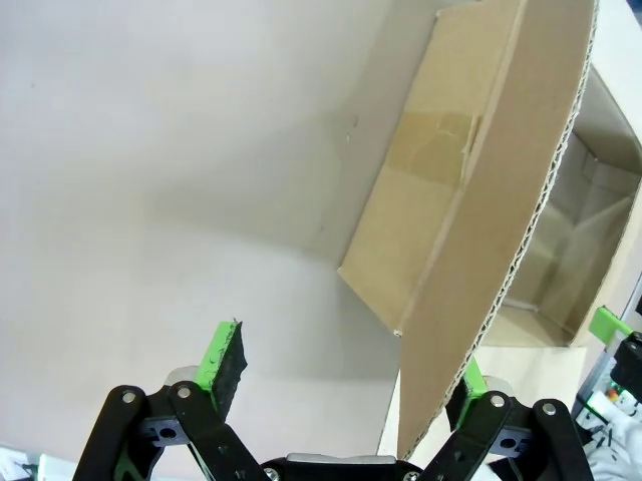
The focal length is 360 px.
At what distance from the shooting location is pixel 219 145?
244 mm

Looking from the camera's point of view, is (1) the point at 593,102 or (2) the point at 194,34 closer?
(2) the point at 194,34

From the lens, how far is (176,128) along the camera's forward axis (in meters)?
0.229

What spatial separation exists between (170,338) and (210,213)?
113 millimetres

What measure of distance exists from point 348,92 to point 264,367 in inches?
9.85

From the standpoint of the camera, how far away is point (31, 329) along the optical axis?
0.766 ft

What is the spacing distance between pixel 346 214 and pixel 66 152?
0.731 feet

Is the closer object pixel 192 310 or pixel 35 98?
pixel 35 98

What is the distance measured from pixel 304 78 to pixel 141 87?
116 mm

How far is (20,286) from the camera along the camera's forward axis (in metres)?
0.219

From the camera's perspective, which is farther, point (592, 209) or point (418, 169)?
point (592, 209)

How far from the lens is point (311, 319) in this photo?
0.323 metres

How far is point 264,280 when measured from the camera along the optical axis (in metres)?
0.294

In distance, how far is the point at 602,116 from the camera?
28.3cm

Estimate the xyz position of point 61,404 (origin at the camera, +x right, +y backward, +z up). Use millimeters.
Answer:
(-250, -264, -153)

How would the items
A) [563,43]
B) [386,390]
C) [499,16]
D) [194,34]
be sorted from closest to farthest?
[563,43], [499,16], [194,34], [386,390]

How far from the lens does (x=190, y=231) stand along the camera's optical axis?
0.847ft

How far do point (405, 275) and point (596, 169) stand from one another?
41.8 centimetres

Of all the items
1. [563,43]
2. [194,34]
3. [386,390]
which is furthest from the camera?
[386,390]

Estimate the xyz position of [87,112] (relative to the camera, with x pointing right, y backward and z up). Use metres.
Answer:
(-0.159, -0.201, 0.091)

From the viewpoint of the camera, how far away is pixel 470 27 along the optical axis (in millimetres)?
187

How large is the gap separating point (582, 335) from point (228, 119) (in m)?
0.434

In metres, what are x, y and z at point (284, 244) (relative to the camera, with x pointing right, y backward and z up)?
(-0.029, -0.289, 0.002)
